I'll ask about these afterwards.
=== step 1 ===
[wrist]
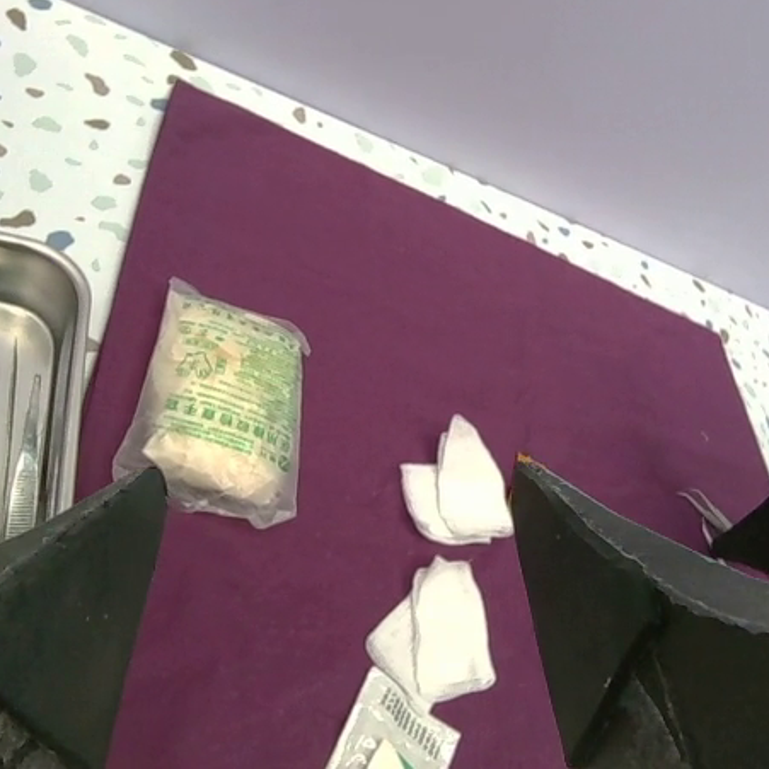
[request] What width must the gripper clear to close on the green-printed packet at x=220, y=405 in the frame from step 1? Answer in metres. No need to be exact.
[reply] 0.08 m.
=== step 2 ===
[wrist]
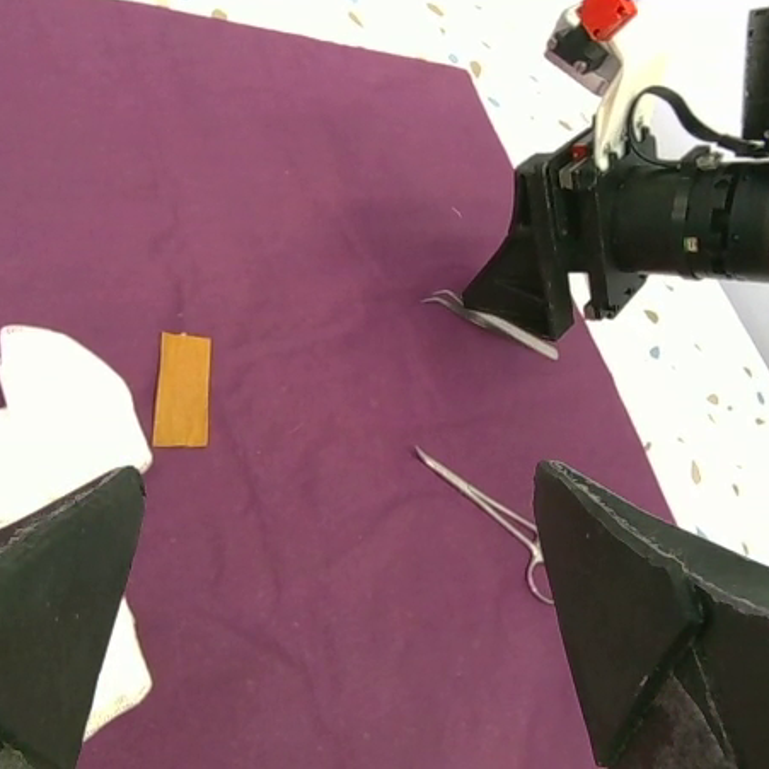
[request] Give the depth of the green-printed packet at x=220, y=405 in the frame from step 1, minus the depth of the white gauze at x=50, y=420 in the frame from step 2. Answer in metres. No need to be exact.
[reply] 0.06 m.
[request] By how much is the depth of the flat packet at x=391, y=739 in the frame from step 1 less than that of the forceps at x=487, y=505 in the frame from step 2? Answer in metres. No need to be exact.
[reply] 0.07 m.
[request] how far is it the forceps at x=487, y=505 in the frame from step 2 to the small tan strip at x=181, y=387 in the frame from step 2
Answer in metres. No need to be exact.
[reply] 0.19 m.
